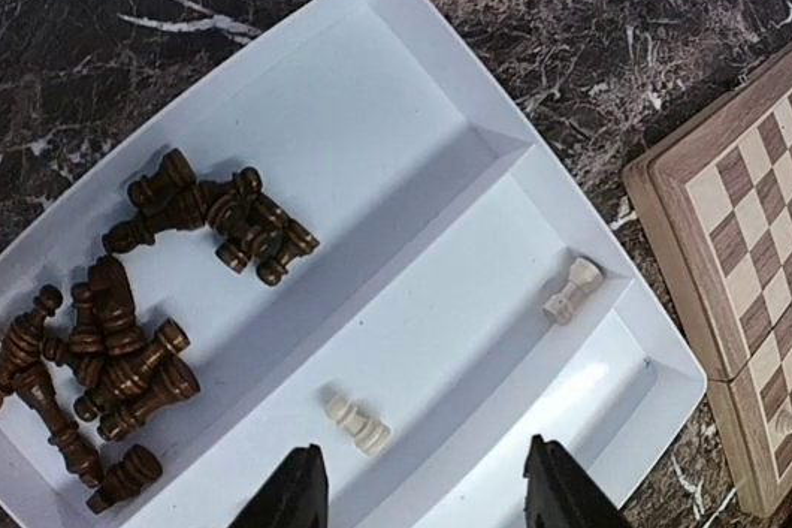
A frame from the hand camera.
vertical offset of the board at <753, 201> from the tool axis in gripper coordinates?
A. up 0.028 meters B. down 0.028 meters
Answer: B. down 0.028 meters
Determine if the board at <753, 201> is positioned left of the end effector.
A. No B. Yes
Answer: A. No
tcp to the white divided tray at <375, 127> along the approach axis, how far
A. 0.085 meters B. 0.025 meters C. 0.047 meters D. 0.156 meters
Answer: D. 0.156 meters
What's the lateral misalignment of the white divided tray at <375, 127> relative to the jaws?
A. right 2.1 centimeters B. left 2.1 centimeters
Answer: B. left 2.1 centimeters
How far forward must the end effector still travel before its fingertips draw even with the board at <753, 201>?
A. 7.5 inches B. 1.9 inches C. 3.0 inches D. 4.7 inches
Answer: A. 7.5 inches
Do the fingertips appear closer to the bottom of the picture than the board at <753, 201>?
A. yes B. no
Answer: A. yes
